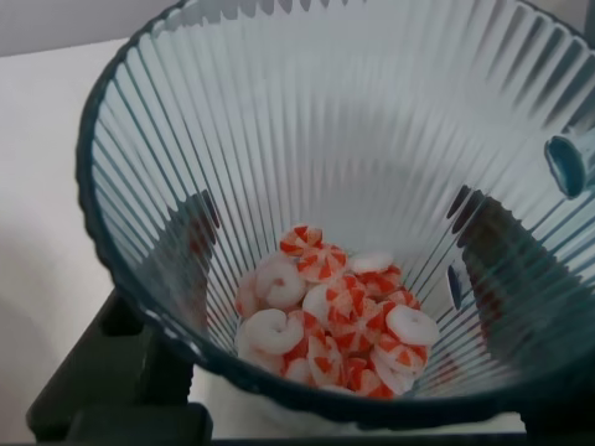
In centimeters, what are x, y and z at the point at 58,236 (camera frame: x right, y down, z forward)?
(-10.4, 0.6, 17.4)

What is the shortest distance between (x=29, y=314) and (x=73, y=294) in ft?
0.056

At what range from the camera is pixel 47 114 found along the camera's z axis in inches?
8.53

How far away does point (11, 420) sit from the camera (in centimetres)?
13.4

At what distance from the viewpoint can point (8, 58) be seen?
24.7cm

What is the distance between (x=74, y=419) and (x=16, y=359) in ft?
0.359

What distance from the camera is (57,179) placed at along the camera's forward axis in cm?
19.1

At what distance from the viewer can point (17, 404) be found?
13.6 cm

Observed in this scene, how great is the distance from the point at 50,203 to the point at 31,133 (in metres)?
0.053

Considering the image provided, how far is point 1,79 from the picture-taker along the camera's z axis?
0.234 m

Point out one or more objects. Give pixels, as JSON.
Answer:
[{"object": "cup", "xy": [382, 112]}]

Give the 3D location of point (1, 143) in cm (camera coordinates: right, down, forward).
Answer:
(-15.2, -4.1, 20.5)

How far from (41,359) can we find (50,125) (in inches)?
5.02

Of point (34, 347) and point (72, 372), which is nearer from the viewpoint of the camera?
point (72, 372)

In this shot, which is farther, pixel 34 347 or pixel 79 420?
pixel 34 347

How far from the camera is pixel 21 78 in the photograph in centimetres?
23.5

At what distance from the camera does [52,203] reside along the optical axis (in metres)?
0.183
